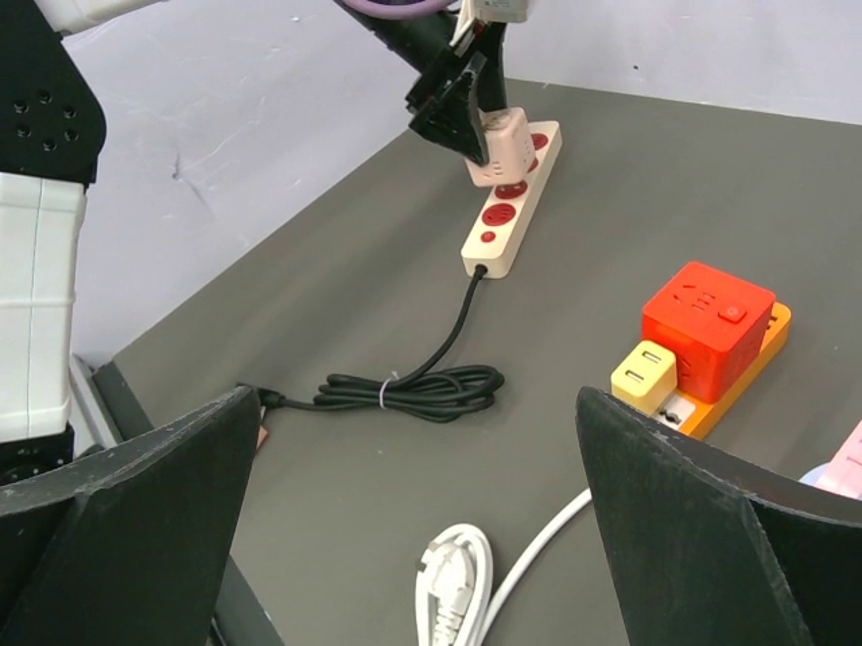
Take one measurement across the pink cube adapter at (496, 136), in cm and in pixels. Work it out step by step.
Actual span ≈ 7.3 cm
Edge pixels: (493, 111), (504, 184)
Span in pixels = √((504 - 493)² + (184 - 111)²) = 74 px
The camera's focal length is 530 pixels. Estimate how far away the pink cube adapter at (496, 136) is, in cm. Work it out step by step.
Depth = focal length × actual span / span in pixels = 530 × 7.3 / 74 = 52.3 cm
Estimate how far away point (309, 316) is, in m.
0.59
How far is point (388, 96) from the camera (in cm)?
85.1
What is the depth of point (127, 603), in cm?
8.4
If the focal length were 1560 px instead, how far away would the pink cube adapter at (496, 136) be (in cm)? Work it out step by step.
Depth = focal length × actual span / span in pixels = 1560 × 7.3 / 74 = 153.9 cm
